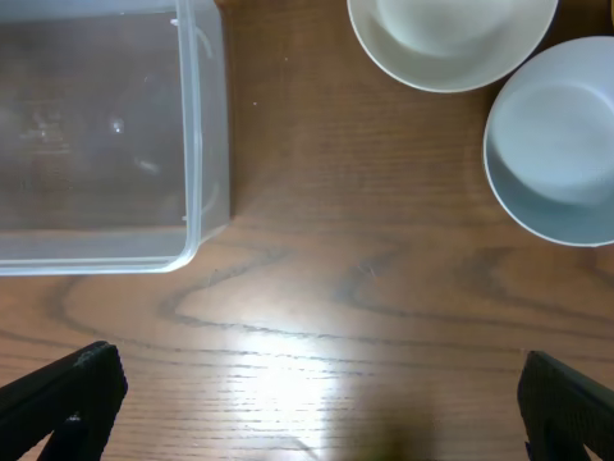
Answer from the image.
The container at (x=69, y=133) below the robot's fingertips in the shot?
no
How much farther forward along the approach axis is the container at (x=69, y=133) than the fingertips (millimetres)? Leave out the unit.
243
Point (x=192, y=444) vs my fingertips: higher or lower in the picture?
lower
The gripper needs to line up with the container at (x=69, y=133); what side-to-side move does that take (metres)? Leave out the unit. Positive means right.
-0.189
